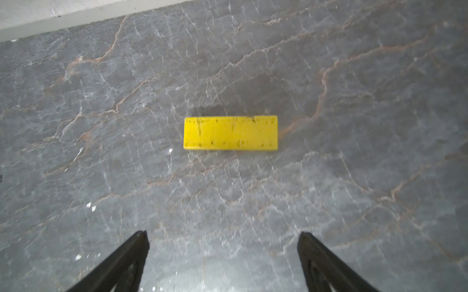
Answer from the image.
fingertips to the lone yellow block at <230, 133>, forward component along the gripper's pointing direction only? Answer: Roughly 8.2 centimetres
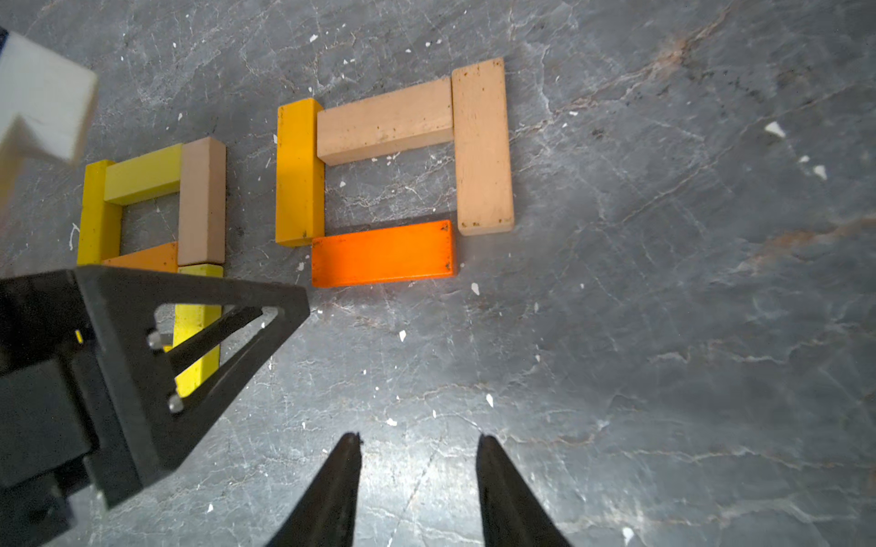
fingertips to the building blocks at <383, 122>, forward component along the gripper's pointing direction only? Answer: Roughly 14.4 centimetres
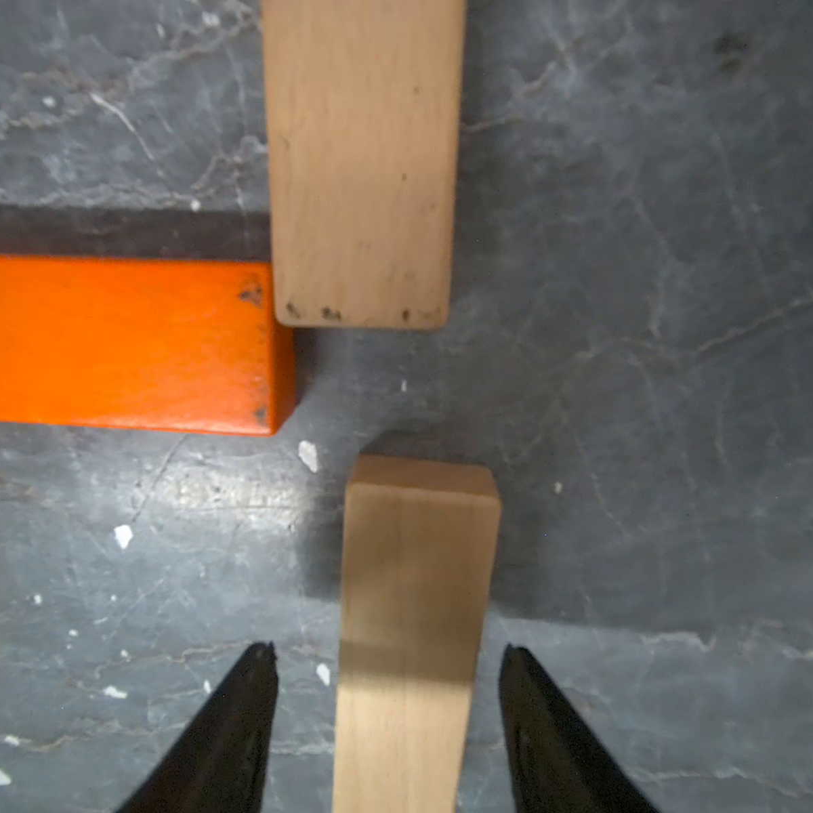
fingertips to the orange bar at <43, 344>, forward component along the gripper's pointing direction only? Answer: Roughly 1.6 centimetres
